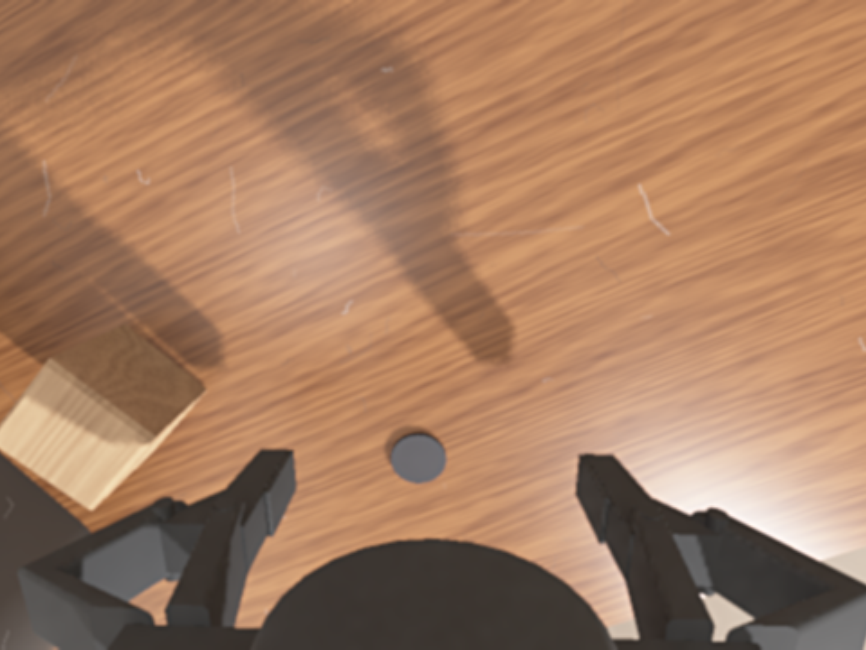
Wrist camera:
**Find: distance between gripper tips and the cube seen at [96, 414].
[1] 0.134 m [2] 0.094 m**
[2] 0.094 m

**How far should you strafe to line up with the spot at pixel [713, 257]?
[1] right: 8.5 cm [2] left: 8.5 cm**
[1] right: 8.5 cm

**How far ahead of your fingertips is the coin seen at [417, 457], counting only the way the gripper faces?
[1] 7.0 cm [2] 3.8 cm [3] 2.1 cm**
[3] 2.1 cm

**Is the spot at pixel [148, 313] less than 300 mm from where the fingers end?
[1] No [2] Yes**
[2] Yes

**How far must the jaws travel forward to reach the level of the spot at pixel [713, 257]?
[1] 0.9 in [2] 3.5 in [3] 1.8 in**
[1] 0.9 in

